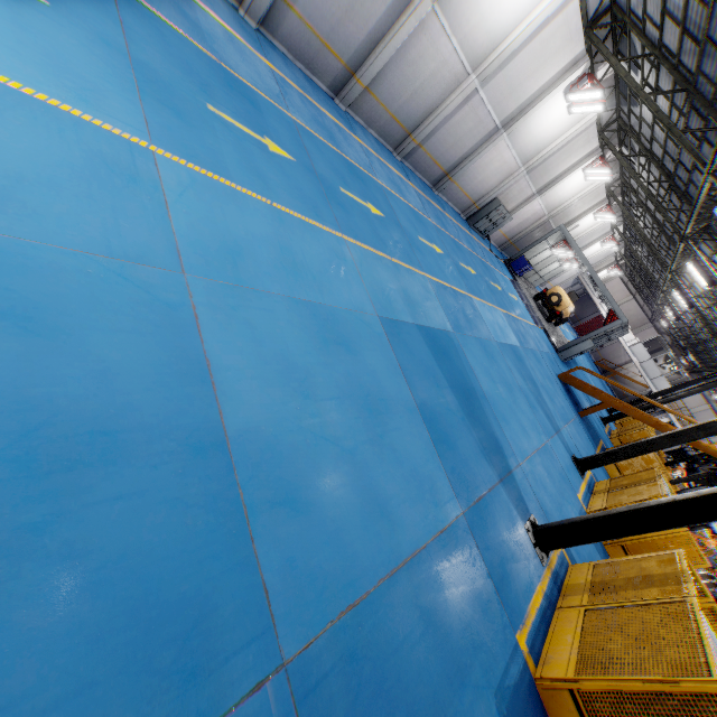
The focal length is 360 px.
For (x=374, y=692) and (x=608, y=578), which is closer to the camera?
(x=374, y=692)

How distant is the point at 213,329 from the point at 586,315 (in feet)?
198

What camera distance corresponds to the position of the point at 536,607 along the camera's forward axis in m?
6.50

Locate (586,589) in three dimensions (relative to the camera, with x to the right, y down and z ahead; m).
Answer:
(4.64, 4.71, 7.30)

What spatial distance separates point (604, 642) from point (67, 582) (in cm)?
732

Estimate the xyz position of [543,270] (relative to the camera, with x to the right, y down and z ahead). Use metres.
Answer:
(16.50, -7.83, 31.91)

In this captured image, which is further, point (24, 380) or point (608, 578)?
point (608, 578)

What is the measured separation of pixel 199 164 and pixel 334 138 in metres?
6.87

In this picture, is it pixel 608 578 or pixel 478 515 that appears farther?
pixel 608 578

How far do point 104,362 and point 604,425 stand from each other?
30498 mm

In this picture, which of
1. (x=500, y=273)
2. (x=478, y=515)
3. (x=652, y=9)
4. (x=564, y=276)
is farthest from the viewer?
(x=564, y=276)

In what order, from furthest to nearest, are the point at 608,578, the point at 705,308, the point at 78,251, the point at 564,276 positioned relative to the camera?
the point at 564,276 → the point at 705,308 → the point at 608,578 → the point at 78,251

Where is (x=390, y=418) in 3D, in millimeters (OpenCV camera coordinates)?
(528, 991, 5926)

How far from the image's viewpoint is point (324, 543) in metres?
3.85

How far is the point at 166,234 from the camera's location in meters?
4.26

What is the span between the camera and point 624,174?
24.9 meters

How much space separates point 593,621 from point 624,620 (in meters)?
0.70

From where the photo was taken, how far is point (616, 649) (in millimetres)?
5422

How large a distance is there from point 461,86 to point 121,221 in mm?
15531

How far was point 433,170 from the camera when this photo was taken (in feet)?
59.8

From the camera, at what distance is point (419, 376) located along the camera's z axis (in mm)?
7453

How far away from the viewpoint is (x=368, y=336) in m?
6.66

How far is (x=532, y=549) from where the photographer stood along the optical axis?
7.54 m
